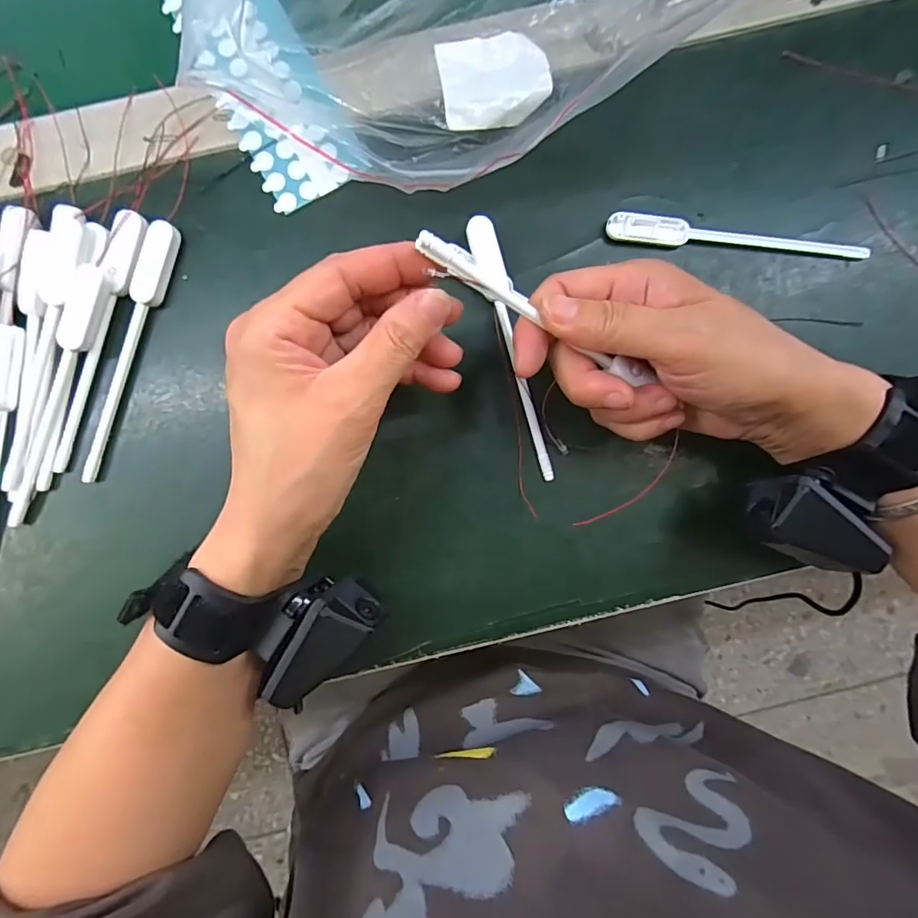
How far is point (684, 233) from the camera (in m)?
0.282
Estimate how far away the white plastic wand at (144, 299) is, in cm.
27.8
